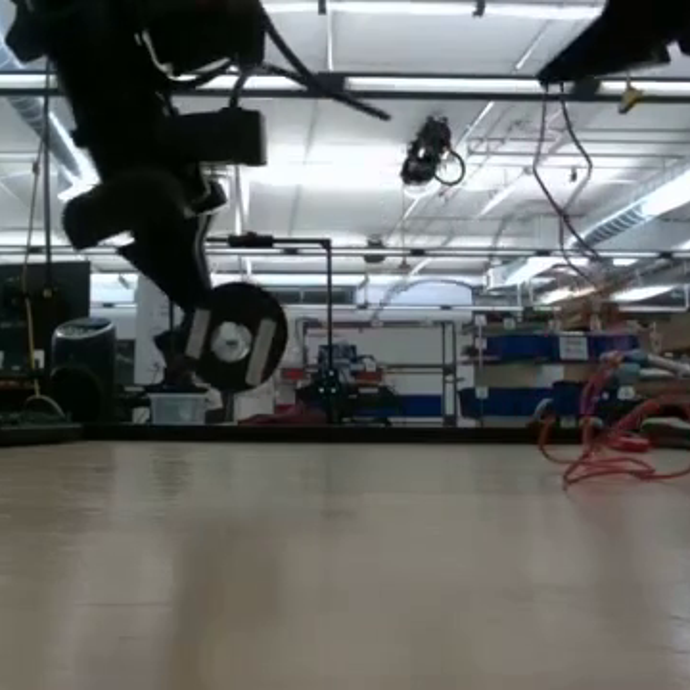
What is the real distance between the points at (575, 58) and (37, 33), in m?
0.352
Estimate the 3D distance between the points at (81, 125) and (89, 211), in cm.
9.0
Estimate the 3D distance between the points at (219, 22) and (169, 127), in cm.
7.2
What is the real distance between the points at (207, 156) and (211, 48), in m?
0.071
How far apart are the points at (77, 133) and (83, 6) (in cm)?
7.1
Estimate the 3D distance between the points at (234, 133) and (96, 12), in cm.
10.7
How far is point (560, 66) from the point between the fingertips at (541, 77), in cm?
1.8
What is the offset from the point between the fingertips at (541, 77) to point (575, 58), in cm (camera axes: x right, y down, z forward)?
1.1, -0.1, -2.7
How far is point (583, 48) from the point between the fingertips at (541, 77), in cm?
3.6
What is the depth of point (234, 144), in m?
0.376
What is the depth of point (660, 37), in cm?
33.1
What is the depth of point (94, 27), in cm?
36.9
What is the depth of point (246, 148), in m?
0.376
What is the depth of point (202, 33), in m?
0.381
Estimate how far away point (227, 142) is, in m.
0.376
